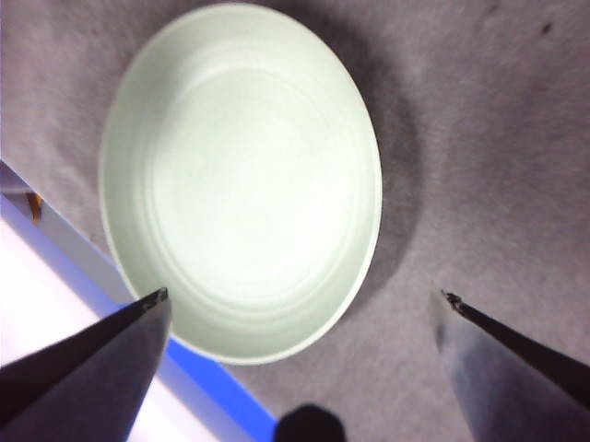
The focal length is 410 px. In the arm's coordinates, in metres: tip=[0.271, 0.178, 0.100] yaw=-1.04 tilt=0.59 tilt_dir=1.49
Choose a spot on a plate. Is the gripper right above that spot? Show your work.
Plate: at (241, 170)
Spot straight below the gripper: (370, 270)
Gap right in the image ≈ -0.092 m
Gap up in the image ≈ 0.049 m
Image right, in the arm's axes = (cos(yaw), sin(yaw)) = (cos(-1.04), sin(-1.04)) = (0.506, -0.862)
Image up, in the arm's axes = (-sin(yaw), cos(yaw)) = (0.862, 0.506)
Move = gap right · image right + gap up · image up = -0.092 · (0.506, -0.862) + 0.049 · (0.862, 0.506) = (-0.004, 0.104) m
Goal = tip + move = (0.271, 0.178) + (-0.004, 0.104) = (0.267, 0.282) m
Distance to move = √((-0.004)² + 0.104²) = 0.104 m
Lined up (within 0.02 m)? 0.104 ≥ 0.02, so no
